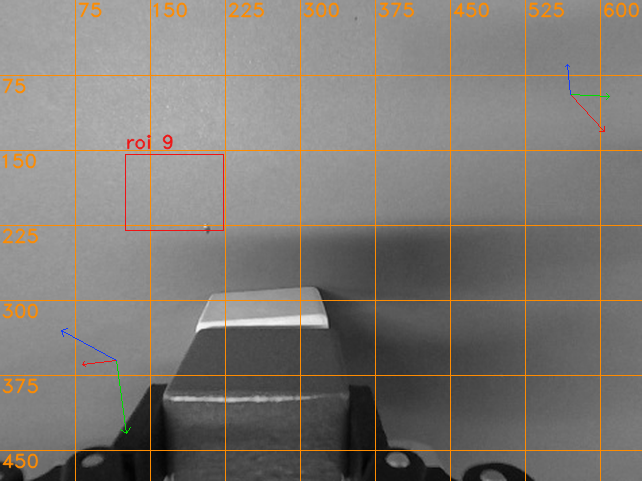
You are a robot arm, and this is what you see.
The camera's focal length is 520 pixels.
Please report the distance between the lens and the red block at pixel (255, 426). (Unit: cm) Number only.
13.8

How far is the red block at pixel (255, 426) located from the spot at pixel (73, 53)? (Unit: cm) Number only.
18.0

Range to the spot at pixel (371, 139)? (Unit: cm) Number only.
23.6

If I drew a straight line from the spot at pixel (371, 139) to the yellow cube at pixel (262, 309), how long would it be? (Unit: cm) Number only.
9.1

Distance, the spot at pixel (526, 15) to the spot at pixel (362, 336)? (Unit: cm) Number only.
16.4

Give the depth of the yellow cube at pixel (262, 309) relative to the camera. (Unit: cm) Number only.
20.8

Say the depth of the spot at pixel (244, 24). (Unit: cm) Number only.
22.4

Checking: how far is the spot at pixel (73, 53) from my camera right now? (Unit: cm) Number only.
21.9

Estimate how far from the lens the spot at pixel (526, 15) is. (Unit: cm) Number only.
23.5

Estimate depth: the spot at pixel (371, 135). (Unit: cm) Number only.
23.6

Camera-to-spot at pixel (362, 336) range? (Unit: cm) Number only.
24.8

